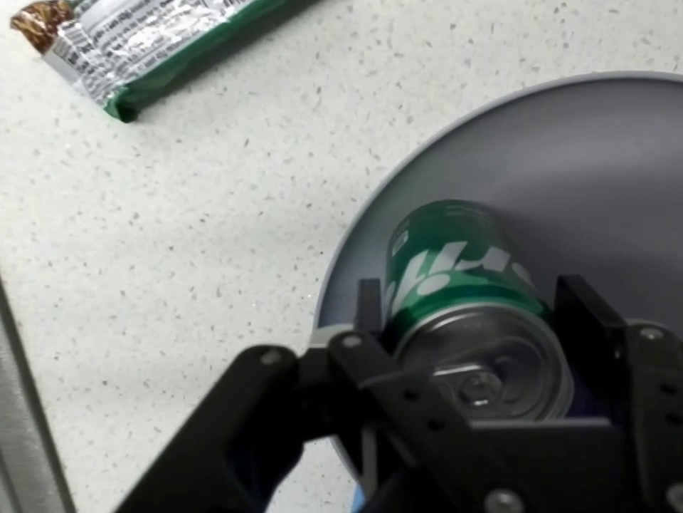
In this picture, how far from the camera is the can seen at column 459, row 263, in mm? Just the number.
166
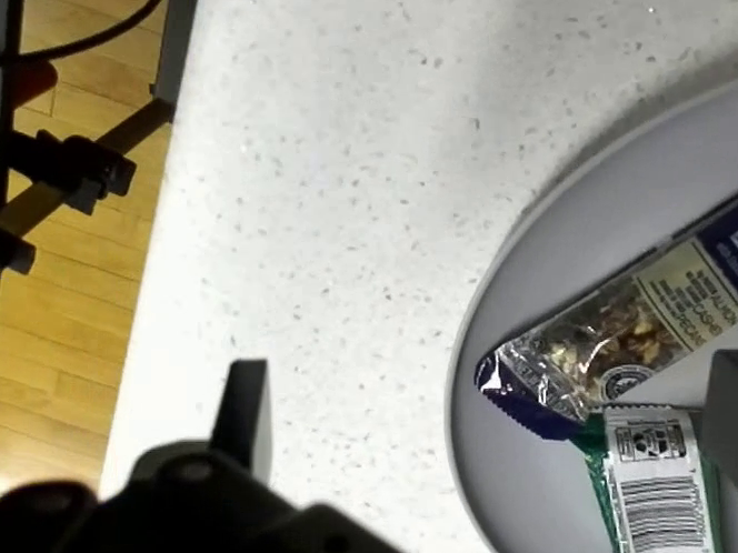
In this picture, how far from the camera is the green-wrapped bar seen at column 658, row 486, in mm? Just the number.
325
